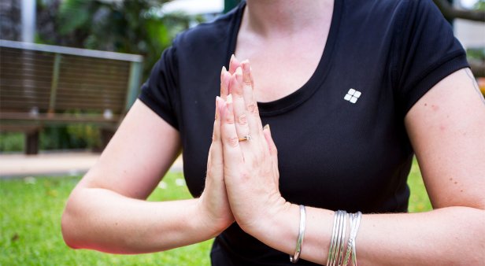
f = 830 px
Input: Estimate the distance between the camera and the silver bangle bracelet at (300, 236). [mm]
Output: Estimated at 887 millimetres.
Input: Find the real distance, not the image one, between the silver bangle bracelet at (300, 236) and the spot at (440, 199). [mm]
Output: 161 millimetres or so.
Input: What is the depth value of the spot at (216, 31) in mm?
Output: Roughly 1131 millimetres.
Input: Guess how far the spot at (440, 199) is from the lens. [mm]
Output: The camera is 909 millimetres from the spot at (440, 199).
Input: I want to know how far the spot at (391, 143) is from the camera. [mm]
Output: Maybe 972 millimetres.
